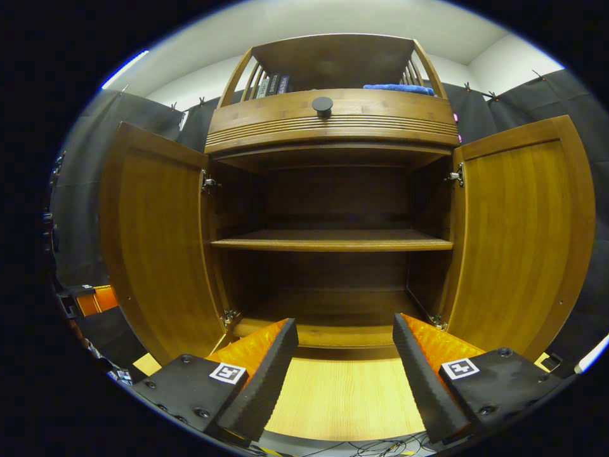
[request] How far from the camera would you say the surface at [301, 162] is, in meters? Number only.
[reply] 0.577
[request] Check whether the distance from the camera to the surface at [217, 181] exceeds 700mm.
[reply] no
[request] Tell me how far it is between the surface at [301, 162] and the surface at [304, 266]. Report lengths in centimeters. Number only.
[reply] 46.1
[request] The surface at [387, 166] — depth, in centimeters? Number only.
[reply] 63.0
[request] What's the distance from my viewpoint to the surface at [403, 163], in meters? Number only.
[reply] 0.517
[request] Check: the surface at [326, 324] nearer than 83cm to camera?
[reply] yes
